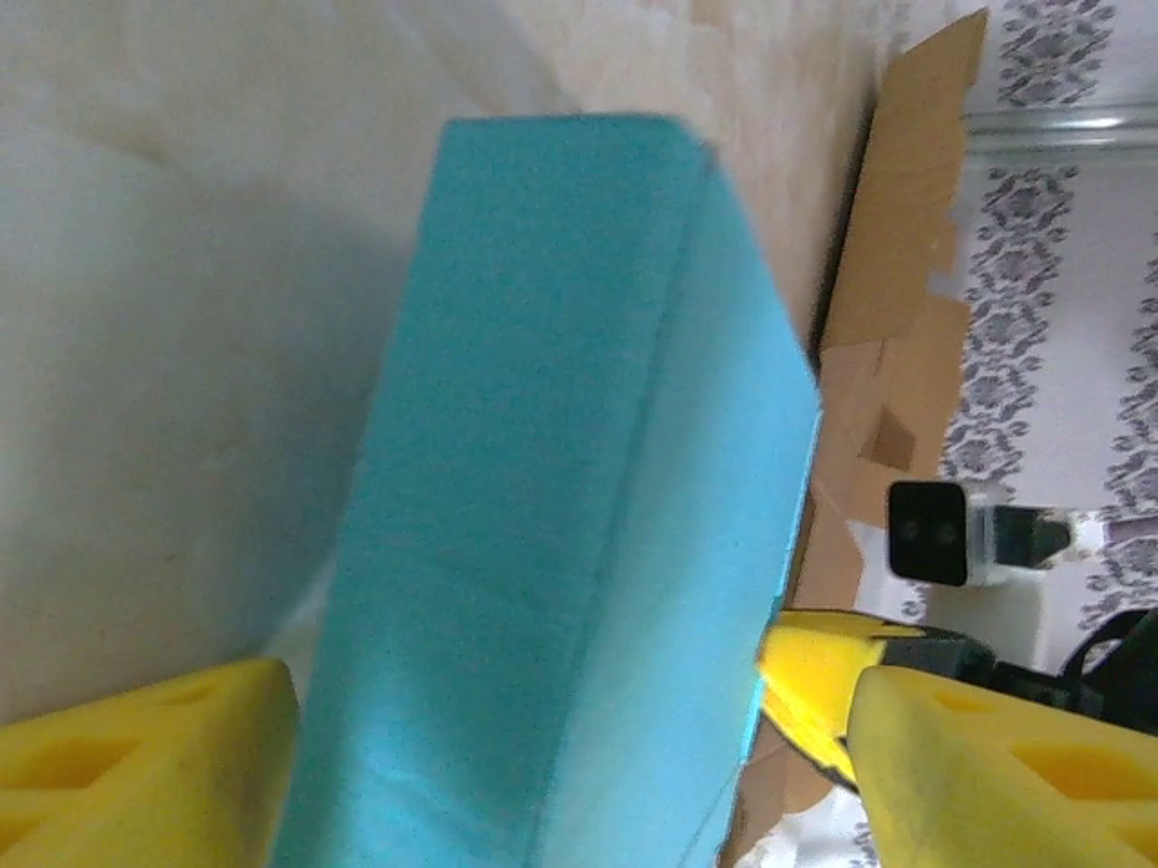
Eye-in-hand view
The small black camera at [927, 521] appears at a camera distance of 28.7 cm.
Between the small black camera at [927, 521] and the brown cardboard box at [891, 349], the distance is 28.2 cm.
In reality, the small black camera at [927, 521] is 3.3 cm wide.
